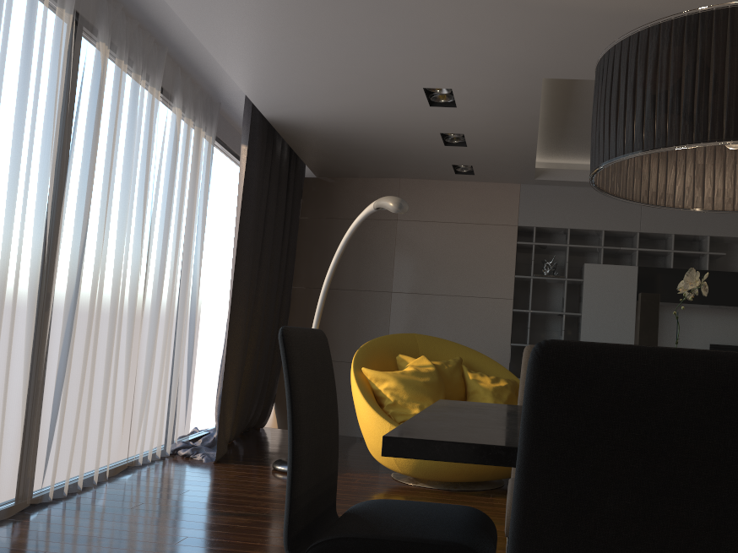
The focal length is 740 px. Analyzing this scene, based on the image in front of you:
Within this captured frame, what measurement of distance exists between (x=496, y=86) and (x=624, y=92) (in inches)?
110

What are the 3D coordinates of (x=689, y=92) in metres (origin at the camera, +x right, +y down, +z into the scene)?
(0.70, -0.40, 1.56)

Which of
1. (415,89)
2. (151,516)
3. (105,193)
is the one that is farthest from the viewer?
(415,89)

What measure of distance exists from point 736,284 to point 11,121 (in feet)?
19.0

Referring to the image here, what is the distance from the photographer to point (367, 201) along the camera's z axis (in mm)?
7291

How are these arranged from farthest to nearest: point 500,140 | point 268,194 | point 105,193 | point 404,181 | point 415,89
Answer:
1. point 404,181
2. point 268,194
3. point 500,140
4. point 415,89
5. point 105,193

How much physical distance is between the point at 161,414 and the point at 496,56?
329 cm

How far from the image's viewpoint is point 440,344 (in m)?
5.77

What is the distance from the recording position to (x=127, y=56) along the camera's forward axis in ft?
14.6

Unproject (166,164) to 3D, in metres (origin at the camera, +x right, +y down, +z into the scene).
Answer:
(-1.33, -0.75, 5.14)

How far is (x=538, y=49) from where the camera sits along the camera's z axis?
3803 mm

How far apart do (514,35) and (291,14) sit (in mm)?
1105

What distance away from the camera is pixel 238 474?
498 cm

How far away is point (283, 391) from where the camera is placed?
740 cm

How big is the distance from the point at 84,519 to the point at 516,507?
125 inches

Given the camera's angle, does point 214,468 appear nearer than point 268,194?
Yes

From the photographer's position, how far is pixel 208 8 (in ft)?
12.4

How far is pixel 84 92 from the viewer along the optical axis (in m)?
4.07

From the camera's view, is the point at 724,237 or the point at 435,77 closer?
the point at 435,77

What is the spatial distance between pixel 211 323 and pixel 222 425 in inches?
50.8

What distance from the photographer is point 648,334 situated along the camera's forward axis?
3.60m

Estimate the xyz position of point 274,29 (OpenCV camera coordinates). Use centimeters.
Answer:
(-48, -128, 394)
